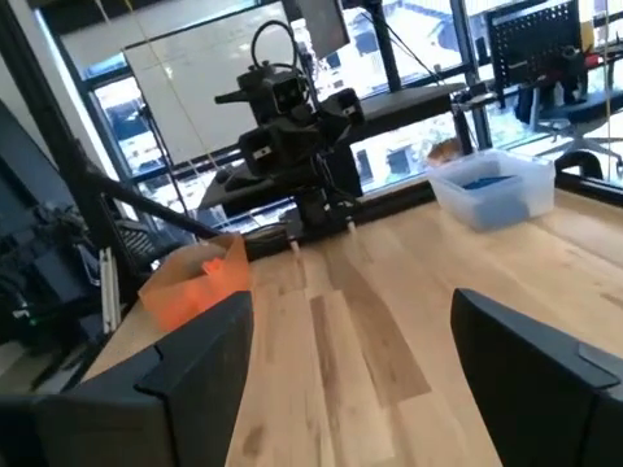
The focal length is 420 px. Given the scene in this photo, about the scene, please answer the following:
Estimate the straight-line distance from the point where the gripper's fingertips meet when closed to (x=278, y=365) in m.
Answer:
0.353

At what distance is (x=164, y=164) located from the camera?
3464 mm

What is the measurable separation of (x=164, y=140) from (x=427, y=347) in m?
3.255

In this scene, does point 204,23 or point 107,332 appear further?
point 204,23

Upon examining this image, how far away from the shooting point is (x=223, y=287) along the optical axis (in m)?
0.600

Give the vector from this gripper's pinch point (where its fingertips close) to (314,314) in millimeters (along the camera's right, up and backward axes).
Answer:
(-8, -80, -404)

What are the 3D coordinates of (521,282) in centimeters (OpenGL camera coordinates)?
(22.0, -5.1, -43.8)

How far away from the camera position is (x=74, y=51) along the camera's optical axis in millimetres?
3312

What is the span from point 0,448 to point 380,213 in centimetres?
74.6

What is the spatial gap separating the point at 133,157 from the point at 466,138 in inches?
102.82

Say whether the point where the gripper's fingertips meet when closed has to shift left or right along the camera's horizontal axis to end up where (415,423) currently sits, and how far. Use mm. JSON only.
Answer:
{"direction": "right", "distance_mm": 66}

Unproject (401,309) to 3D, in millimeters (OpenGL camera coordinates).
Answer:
(100, -84, -464)

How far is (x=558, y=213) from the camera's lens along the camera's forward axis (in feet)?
1.820

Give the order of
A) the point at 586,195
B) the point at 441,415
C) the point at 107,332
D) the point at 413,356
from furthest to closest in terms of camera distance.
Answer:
the point at 107,332 > the point at 586,195 > the point at 413,356 > the point at 441,415

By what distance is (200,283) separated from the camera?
1.869 ft

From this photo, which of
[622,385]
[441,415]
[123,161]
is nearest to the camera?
[622,385]

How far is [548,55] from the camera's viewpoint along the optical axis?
2196 mm

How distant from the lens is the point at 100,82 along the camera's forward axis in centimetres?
338.3

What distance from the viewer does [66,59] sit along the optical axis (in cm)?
329.3

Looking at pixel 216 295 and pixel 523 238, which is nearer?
pixel 523 238

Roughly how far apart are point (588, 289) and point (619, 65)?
3309 millimetres

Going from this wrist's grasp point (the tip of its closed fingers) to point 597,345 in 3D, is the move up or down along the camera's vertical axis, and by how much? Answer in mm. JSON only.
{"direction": "down", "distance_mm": 70}

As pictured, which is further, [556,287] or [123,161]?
[123,161]

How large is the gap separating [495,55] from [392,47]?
0.976 metres

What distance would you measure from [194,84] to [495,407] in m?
3.477

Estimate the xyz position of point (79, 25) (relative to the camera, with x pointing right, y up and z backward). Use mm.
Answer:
(-1800, 1618, -3265)

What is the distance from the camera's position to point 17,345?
2.996 m
